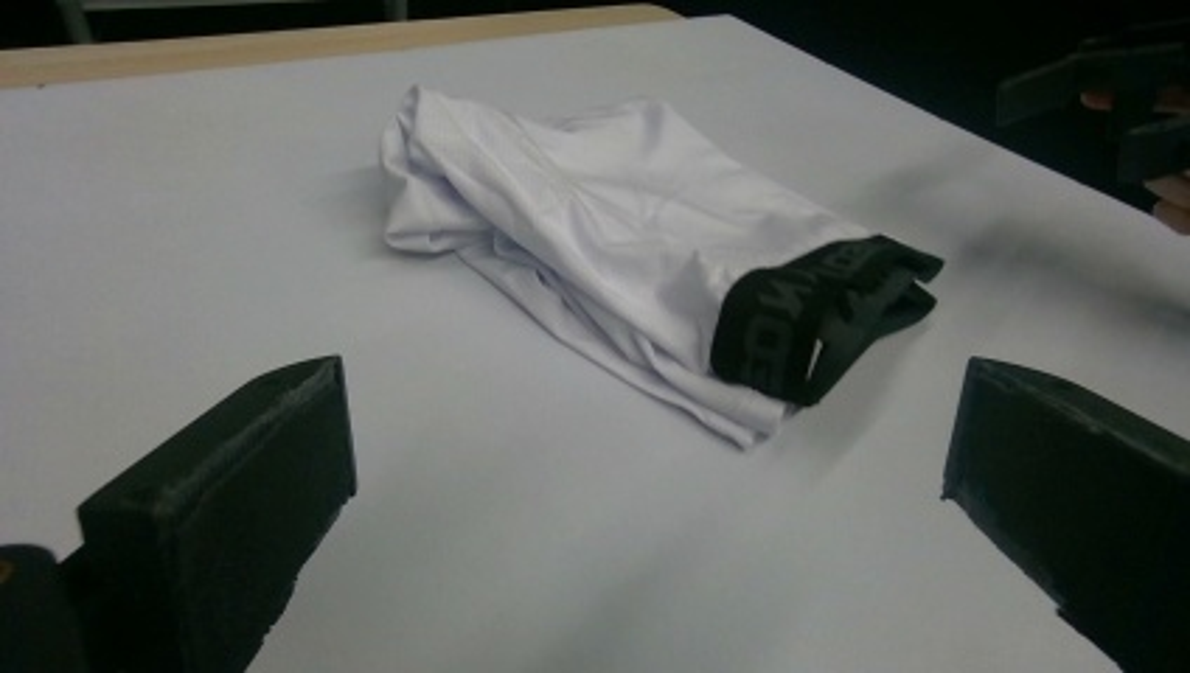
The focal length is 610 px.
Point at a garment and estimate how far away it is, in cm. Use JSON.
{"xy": [618, 222], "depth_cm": 28.9}
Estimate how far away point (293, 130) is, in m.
0.316
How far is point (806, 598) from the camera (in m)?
0.183
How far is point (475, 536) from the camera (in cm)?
17.6
